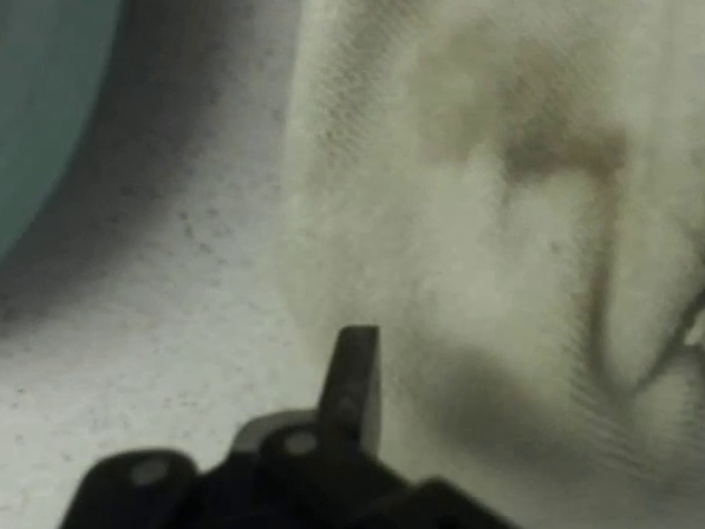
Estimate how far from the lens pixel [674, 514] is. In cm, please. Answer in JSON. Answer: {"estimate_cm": 17.7}
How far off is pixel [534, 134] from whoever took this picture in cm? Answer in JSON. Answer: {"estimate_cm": 16.9}
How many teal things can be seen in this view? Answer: Just one.
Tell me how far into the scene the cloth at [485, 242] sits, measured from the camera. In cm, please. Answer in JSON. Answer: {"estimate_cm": 17.0}
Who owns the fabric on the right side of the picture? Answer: The photo can't tell me who owns the fabric.
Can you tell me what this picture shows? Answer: It's a close, blurry view of rumpled cream-coloured fabric with brownish patches on a pale speckled surface, with a curved teal object at the upper left and dark gripper parts at the bottom.
